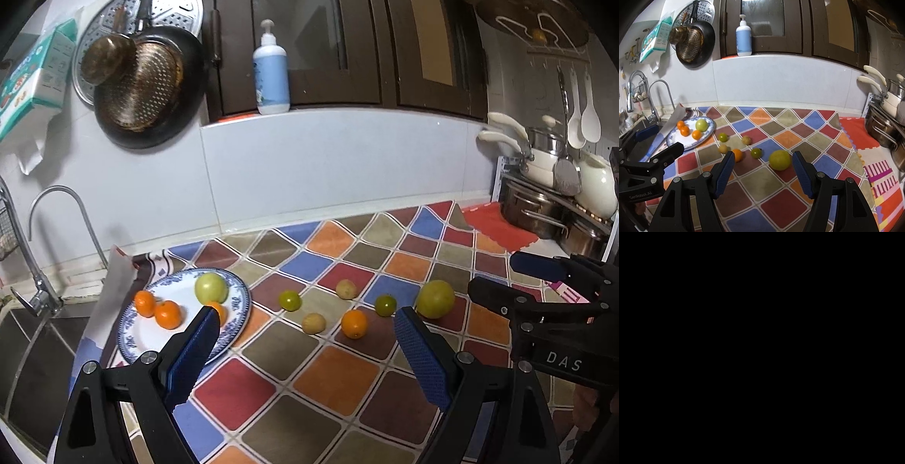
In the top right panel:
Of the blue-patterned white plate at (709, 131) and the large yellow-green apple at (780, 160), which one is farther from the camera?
the blue-patterned white plate

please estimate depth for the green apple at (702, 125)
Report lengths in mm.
351 mm

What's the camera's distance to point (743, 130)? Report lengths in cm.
37.9 cm

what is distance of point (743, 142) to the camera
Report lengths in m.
0.307 m

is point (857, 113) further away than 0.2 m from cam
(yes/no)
yes

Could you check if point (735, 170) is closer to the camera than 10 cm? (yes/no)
no

